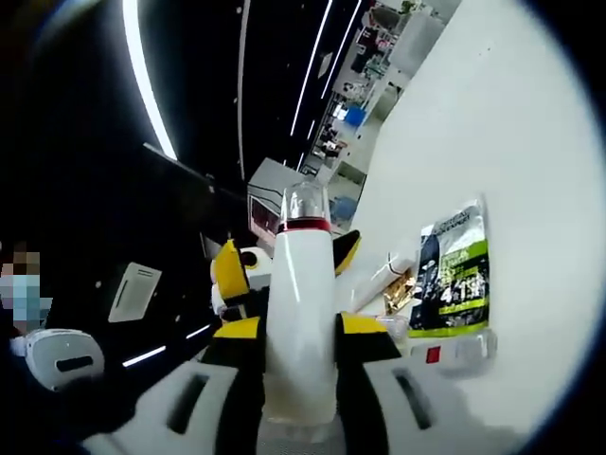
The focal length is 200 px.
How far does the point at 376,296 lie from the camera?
0.32 metres

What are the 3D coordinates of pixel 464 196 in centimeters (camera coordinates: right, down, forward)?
(21.3, -3.9, 19.3)

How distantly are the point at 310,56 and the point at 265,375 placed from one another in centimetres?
526.5

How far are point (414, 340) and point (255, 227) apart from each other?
80.7cm

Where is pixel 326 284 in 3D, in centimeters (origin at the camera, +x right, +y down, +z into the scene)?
(1.3, 3.0, 10.0)

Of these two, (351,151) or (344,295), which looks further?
(351,151)

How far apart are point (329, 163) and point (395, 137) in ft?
11.91

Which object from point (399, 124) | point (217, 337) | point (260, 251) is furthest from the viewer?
point (399, 124)

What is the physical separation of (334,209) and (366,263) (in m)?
3.31

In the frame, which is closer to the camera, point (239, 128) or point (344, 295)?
point (344, 295)

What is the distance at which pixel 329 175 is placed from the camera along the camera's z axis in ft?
12.05

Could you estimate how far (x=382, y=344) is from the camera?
0.237ft

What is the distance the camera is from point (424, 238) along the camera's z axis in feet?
0.81

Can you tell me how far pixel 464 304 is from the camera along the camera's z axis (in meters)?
0.13

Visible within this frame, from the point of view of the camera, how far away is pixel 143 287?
2065mm

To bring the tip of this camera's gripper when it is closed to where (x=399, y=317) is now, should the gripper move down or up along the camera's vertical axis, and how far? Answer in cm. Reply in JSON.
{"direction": "down", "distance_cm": 5.6}

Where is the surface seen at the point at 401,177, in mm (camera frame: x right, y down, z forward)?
(250, -121, 438)

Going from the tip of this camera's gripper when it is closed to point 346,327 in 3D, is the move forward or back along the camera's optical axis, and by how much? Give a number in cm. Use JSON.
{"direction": "back", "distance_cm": 3.9}

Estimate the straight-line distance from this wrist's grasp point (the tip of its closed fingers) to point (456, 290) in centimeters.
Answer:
14.9

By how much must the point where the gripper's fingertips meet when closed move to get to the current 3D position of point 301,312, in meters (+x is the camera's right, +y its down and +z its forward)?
(-0.011, -0.014, -0.037)

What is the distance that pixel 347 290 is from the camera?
45.8 centimetres

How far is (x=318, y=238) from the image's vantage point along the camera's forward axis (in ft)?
0.36

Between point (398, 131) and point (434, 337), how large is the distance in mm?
699

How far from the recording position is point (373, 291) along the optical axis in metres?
0.31

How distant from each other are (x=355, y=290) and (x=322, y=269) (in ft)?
1.13

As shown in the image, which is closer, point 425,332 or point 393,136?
point 425,332

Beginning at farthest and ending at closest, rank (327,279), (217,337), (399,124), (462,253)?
(399,124) → (462,253) → (327,279) → (217,337)
